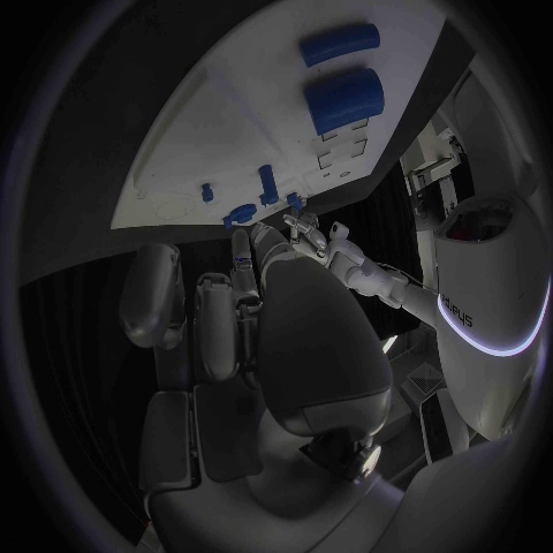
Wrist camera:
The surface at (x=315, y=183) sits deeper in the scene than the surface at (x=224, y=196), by sixty-one millimetres.
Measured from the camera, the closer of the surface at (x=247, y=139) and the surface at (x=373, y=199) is the surface at (x=247, y=139).
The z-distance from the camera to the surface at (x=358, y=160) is two hundred thirty-three millimetres.
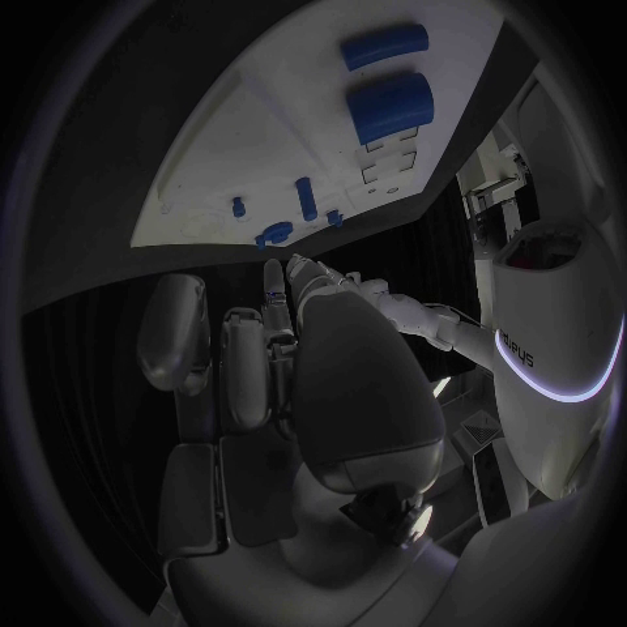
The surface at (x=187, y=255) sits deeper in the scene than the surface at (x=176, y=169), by one hundred ninety-five millimetres.
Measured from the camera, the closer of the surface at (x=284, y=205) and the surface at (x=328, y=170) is the surface at (x=328, y=170).
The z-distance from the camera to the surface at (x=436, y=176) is two hundred fifty-one millimetres.
